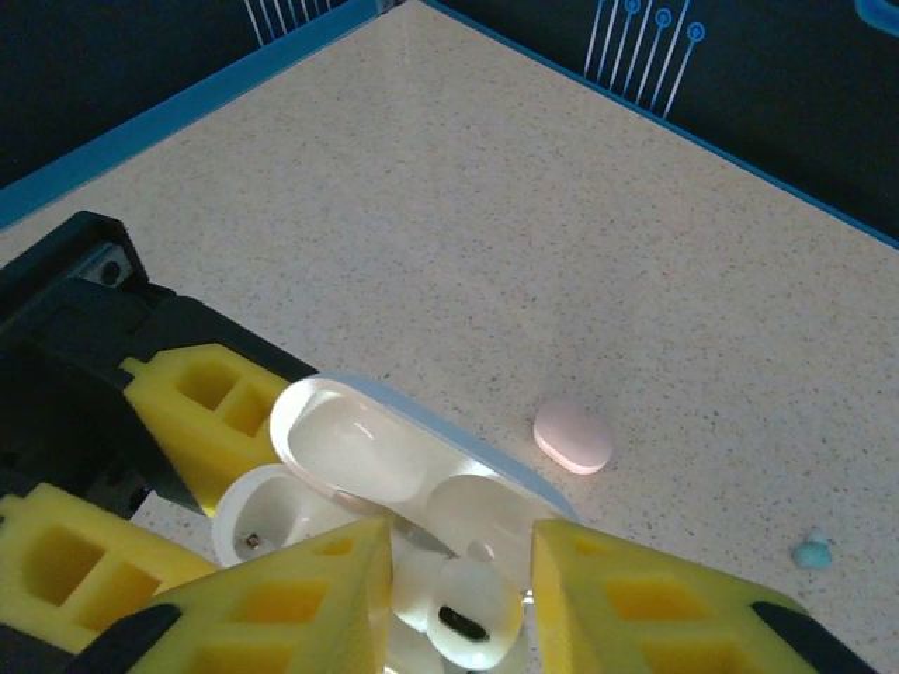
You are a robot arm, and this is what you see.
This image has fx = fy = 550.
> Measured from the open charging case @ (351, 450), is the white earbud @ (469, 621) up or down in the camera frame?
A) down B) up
A
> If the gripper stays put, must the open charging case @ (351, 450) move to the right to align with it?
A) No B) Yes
B
